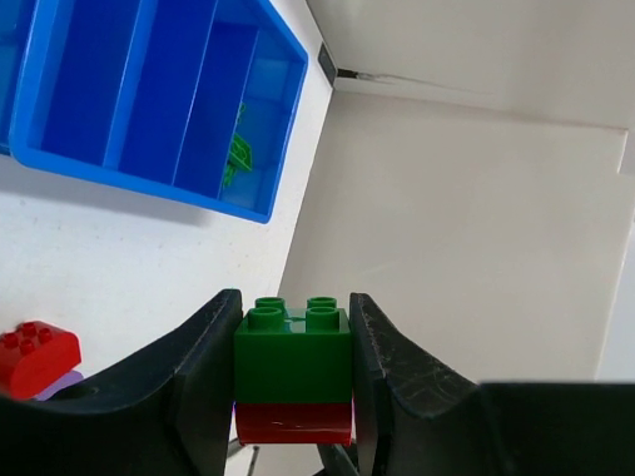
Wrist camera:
Input: Is the spot at x=170, y=28 at a shallower depth than the spot at x=413, y=216? (yes/no)
Output: Yes.
Input: Now find how far the spot at x=83, y=211 is from the spot at x=348, y=381.
Output: 35 cm.
Input: The spot at x=336, y=49 — depth?
Output: 89 cm.
Input: Depth of the spot at x=133, y=317 from the viewer?
Output: 51 cm.
Input: How far does the spot at x=368, y=387 lie from the point of view of this shot?
Output: 9 cm.
